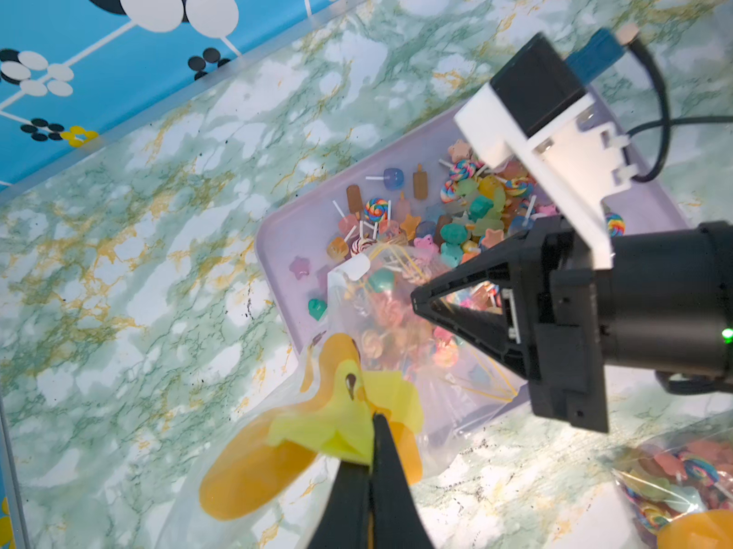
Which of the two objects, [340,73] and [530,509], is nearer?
[530,509]

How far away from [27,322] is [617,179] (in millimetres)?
589

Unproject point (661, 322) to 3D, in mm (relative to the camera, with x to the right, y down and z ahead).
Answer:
(114, 17, 121)

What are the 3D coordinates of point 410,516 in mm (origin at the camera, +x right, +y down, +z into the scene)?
(9, 45, 64)

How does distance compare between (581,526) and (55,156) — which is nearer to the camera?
(581,526)

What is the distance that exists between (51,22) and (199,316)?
0.993 ft

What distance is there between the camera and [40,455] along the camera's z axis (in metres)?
0.362

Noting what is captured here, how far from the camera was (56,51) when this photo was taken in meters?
0.305

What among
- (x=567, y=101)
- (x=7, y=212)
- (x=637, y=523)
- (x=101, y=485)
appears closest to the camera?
(x=567, y=101)

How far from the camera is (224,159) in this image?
14.03 inches

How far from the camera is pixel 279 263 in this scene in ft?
1.103

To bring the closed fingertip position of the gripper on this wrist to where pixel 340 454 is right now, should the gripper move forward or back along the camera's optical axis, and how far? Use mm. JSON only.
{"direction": "back", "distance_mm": 21}

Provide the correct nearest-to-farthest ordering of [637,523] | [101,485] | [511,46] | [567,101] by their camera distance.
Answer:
[567,101] → [637,523] → [511,46] → [101,485]

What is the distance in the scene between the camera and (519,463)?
0.969ft

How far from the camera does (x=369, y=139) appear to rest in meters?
0.337

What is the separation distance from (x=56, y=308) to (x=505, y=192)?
525 millimetres

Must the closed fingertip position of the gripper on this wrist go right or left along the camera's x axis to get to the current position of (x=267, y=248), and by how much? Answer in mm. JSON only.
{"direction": "left", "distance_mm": 109}

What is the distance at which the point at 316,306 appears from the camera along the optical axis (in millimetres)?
322

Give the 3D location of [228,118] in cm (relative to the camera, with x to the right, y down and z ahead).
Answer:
(-16.7, -17.7, 36.1)

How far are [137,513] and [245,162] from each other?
38.0 cm

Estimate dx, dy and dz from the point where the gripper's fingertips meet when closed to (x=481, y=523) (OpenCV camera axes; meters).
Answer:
(0.107, 0.169, 0.198)

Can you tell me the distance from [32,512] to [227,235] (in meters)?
0.367

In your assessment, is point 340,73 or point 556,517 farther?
point 340,73

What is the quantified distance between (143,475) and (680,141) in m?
0.643

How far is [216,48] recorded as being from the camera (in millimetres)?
372

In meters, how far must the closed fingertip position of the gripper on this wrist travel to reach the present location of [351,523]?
0.040

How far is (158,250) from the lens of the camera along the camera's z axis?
1.182ft
